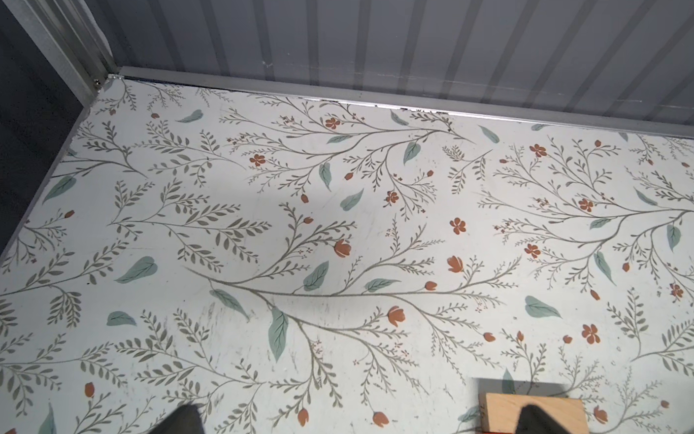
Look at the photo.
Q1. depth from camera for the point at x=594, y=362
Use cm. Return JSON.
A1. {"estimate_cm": 26.8}

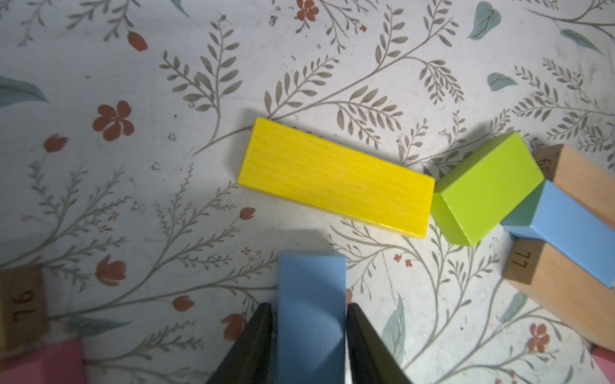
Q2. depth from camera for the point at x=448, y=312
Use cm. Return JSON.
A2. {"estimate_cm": 11.5}

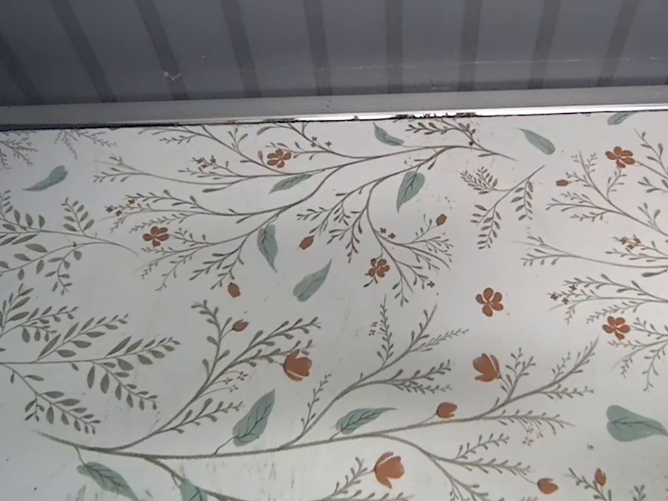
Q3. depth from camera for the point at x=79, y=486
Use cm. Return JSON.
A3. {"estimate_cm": 31.6}

